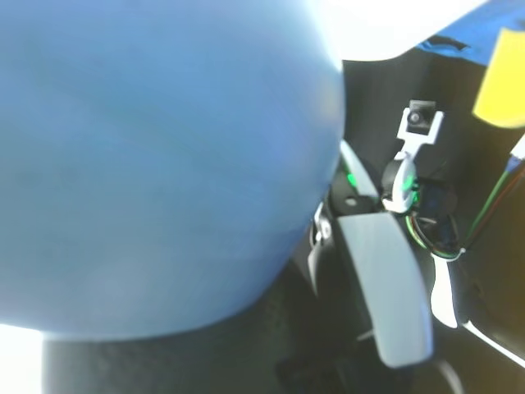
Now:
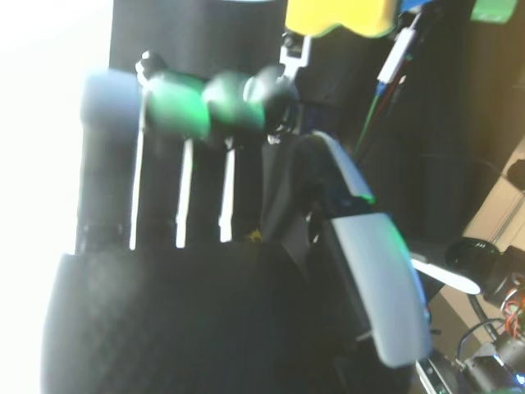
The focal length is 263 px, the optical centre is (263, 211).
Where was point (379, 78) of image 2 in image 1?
[512, 152]
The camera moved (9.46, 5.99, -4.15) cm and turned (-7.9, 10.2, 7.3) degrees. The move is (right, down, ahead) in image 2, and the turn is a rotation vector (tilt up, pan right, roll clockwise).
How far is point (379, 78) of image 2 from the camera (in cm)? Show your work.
In image 1: (512, 152)
Lens distortion: too large to triangulate
Depth: about 52.3 cm
